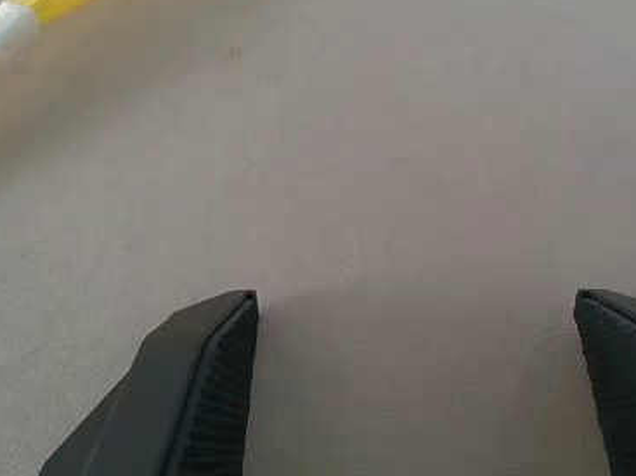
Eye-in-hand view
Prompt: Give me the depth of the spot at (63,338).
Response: 11 centimetres

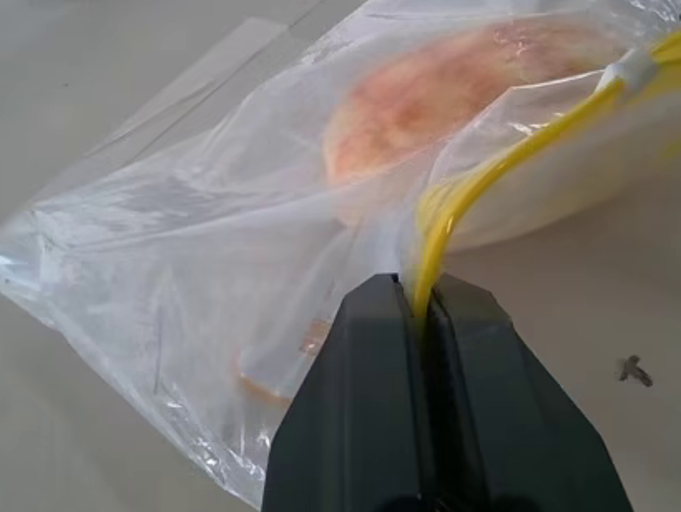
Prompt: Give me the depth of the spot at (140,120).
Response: 30 centimetres

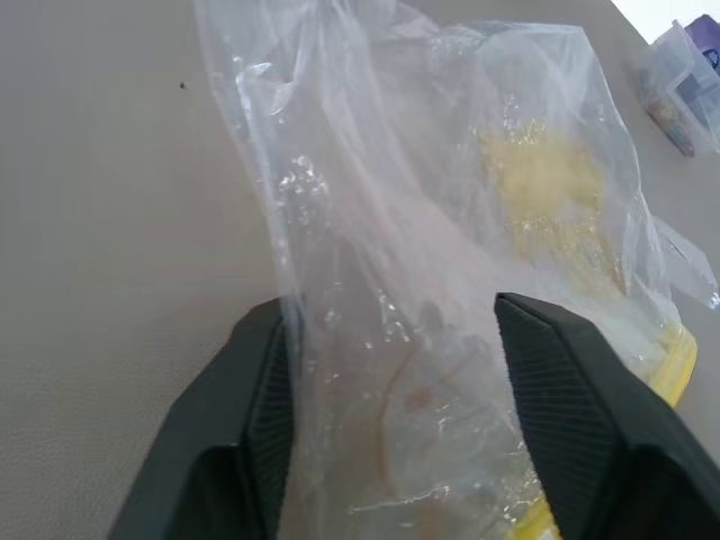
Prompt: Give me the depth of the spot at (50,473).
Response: 8 centimetres

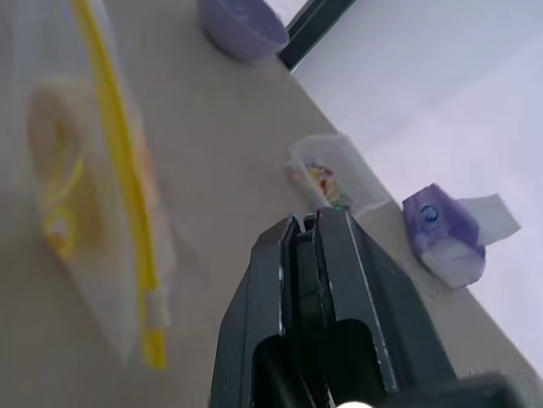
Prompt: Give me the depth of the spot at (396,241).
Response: 52 centimetres

